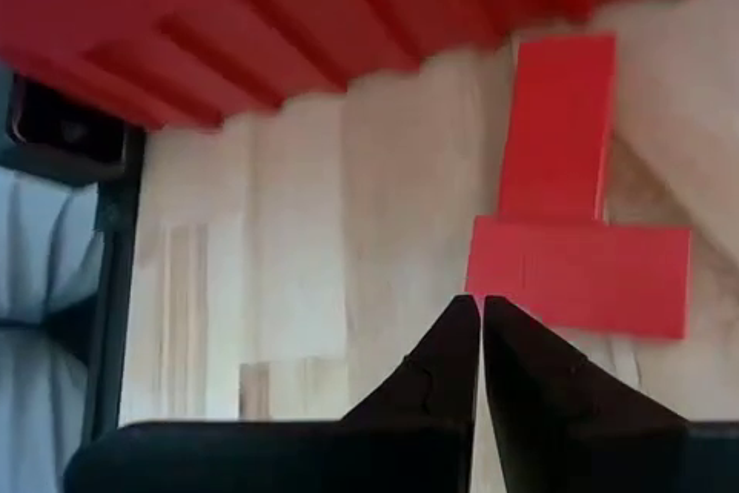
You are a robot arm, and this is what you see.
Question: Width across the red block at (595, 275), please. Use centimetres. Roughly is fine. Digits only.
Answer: 3

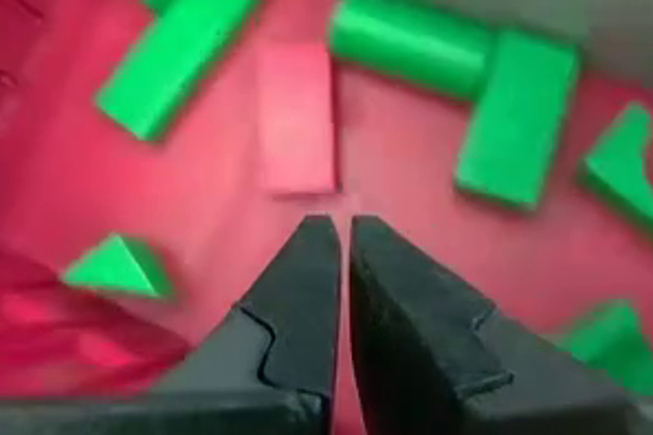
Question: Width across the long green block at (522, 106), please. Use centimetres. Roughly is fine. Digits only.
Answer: 3

